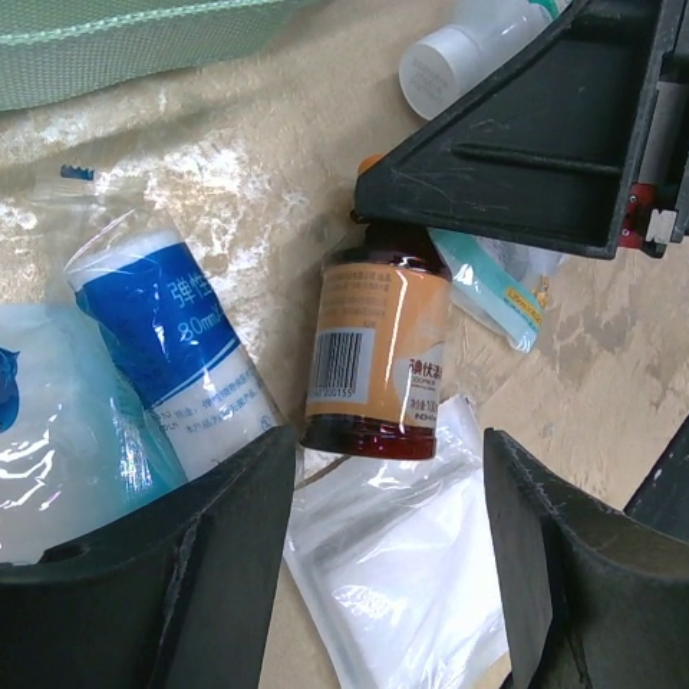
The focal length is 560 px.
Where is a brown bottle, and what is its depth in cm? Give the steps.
Pixel: (376, 359)
Opposite edges: (366, 457), (393, 221)
Size in the image = sqrt((393 - 366)**2 + (457 - 221)**2) = 238 px
True size ~ 7.5 cm
Depth = focal length * true size / size in the image = 560 * 7.5 / 238 = 17.6 cm
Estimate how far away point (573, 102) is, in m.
0.16
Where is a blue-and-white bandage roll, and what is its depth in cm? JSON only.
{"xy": [180, 352], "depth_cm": 14.7}
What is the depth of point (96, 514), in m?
0.14
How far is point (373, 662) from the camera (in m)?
0.19
